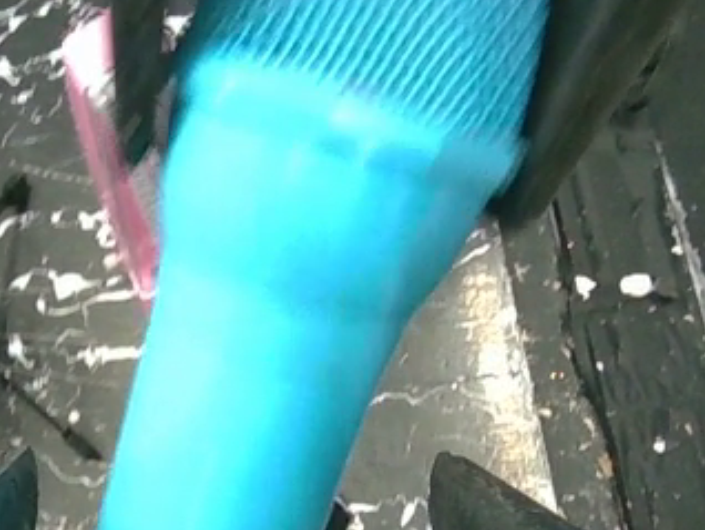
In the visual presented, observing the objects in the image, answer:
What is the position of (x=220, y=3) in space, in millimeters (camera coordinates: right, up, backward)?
(-16, 31, -106)

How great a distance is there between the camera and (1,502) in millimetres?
116

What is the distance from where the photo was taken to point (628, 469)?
1.568ft

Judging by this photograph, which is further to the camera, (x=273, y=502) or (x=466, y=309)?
(x=466, y=309)

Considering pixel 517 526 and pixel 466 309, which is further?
pixel 466 309

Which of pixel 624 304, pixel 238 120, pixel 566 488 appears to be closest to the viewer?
pixel 238 120

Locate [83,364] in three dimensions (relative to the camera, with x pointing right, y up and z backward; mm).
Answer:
(-157, -57, -490)

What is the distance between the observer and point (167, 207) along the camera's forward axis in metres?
0.112

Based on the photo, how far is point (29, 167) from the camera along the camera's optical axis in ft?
1.754

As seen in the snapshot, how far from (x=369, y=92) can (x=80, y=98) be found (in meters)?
0.272

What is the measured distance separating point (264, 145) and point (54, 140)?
1.569 feet

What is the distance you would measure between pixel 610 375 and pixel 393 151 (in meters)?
0.425

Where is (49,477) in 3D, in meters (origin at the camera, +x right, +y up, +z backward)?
(-0.171, -0.120, -0.466)

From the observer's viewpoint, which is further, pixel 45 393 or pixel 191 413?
pixel 45 393

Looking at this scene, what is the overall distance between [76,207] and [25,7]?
152 mm

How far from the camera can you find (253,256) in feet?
0.345

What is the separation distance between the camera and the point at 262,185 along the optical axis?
103 millimetres

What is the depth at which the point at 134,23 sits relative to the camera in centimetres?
9.8

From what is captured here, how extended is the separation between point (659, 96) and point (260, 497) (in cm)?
49.6

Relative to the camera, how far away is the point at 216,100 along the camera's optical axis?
0.103 metres

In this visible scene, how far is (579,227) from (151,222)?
25.5 cm

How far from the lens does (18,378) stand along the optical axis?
0.487 meters

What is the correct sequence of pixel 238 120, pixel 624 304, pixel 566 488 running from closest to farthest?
pixel 238 120 → pixel 566 488 → pixel 624 304
